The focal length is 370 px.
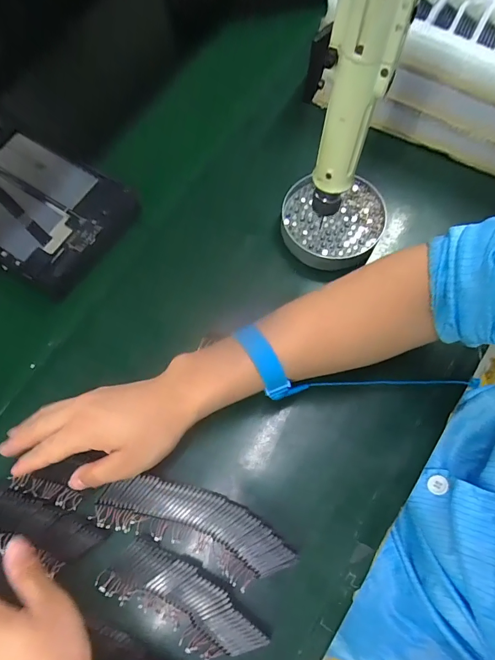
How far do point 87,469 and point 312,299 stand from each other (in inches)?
9.58

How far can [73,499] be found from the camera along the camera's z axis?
0.320 meters

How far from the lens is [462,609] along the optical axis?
28.0cm

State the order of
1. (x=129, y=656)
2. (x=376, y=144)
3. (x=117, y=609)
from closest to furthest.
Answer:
(x=129, y=656) → (x=117, y=609) → (x=376, y=144)

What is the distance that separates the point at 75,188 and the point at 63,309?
136 millimetres

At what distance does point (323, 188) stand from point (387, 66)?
0.294 feet

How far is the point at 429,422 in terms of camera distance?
372 mm

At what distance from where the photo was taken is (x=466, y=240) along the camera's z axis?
12.46 inches

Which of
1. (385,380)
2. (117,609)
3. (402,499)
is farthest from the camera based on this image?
(385,380)

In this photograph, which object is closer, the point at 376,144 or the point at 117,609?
the point at 117,609

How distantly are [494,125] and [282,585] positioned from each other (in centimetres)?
51.4

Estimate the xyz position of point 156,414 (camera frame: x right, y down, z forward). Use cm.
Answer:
(-7.7, 7.8, 29.7)

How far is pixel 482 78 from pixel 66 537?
0.583m

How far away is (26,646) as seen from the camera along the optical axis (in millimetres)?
199

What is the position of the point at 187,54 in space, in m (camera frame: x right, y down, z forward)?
(-0.101, -0.408, 0.739)

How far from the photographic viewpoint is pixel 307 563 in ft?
0.982

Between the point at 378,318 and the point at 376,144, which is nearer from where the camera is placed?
the point at 378,318

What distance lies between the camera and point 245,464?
1.133 ft

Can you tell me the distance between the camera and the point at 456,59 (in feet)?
1.448

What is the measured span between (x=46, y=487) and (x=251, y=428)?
20.9 cm

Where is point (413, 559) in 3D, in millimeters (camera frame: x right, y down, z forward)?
(175, 248, 341)

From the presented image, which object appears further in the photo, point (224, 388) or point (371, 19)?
point (224, 388)

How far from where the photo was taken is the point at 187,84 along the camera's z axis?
51.9 centimetres
